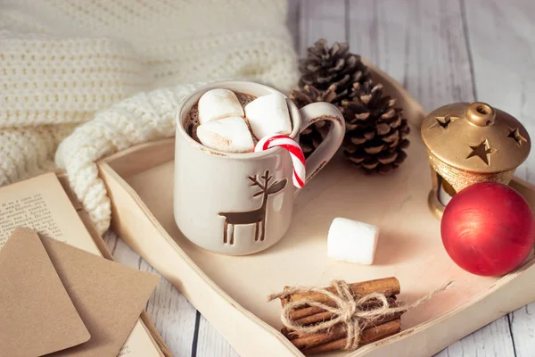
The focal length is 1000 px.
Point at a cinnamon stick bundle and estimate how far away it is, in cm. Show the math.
Location: (341, 329)
Endpoints: (282, 328), (396, 305)
Size in pixels = sqrt((396 - 282)^2 + (328 - 305)^2) = 116 px
True size: about 7.7 cm
Distance from the camera = focal length * true size / size in pixels = 1000 * 7.7 / 116 = 66.4 cm
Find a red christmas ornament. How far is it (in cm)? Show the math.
Location: (488, 228)
Endpoints: (445, 209), (530, 249)
Size in pixels = sqrt((530 - 445)^2 + (249 - 209)^2) = 94 px
True size: about 6.4 cm
Distance from the camera = focal length * true size / size in pixels = 1000 * 6.4 / 94 = 68.1 cm
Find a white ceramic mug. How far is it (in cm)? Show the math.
Location: (243, 179)
Endpoints: (183, 233), (331, 104)
Size in pixels = sqrt((331 - 183)^2 + (233 - 104)^2) = 196 px
True size: about 13.4 cm
Distance from the camera = focal length * true size / size in pixels = 1000 * 13.4 / 196 = 68.4 cm
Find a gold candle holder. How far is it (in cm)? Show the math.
Location: (471, 148)
Endpoints: (432, 168), (520, 123)
Size in pixels = sqrt((520 - 432)^2 + (168 - 123)^2) = 99 px
True size: about 7.0 cm
Distance from the camera = focal length * true size / size in pixels = 1000 * 7.0 / 99 = 70.7 cm
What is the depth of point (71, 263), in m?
0.706
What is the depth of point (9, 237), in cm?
71.5
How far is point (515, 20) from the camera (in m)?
1.018
